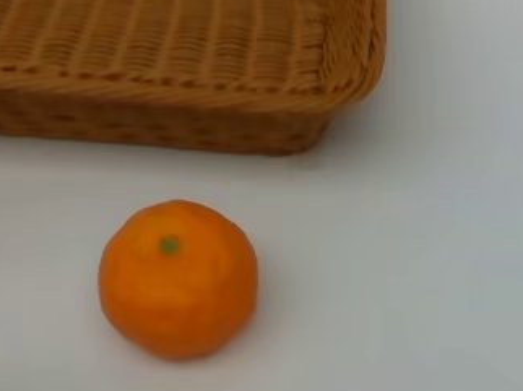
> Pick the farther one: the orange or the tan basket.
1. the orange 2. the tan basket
2. the tan basket
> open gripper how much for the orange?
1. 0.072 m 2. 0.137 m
1. 0.072 m
